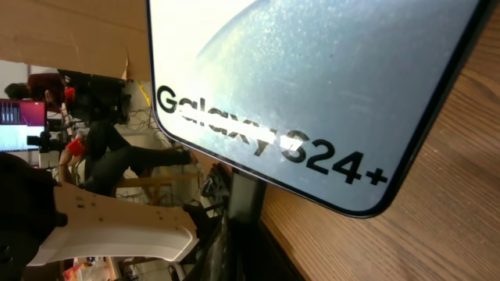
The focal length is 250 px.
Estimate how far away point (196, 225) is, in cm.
37.3
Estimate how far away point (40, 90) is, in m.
2.880
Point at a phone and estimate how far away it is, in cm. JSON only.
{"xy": [302, 85], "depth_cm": 5.6}
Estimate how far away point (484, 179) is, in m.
0.254
